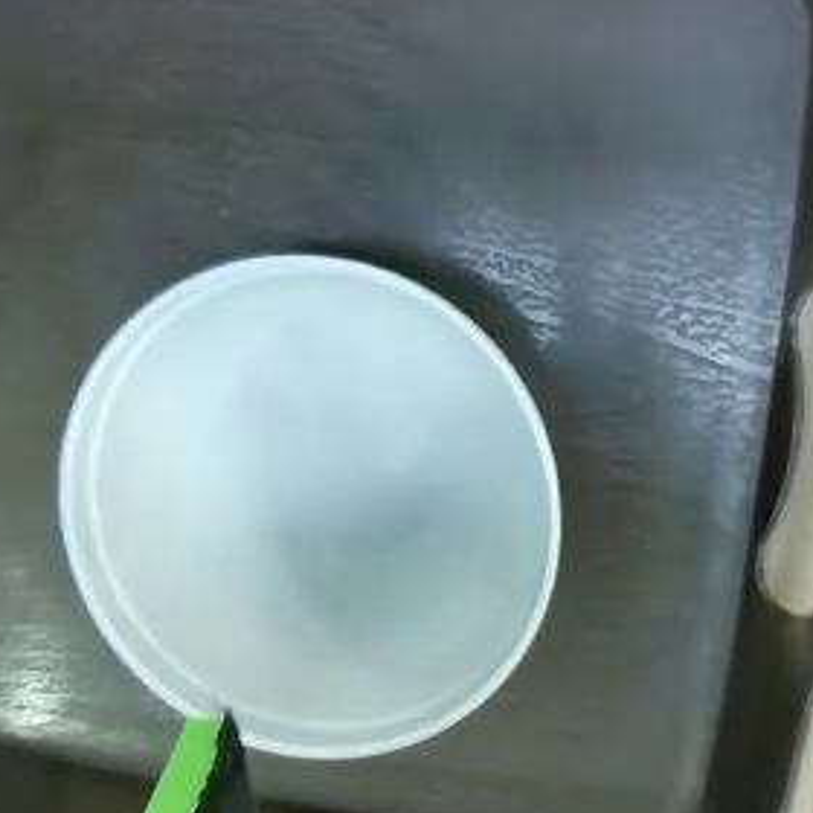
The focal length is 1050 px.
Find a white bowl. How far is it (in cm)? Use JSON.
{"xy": [312, 503], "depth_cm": 27.0}
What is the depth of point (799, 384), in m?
0.26
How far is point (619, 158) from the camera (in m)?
0.26
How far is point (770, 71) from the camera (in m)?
0.25
